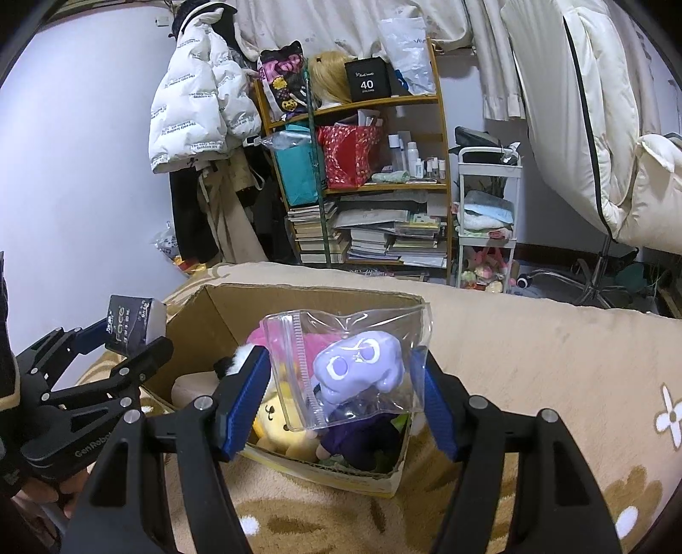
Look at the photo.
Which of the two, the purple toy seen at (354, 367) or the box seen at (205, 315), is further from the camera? the box
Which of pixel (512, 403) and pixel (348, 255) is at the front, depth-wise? pixel (512, 403)
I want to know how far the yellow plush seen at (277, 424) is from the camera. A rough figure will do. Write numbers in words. one hundred ninety-nine millimetres
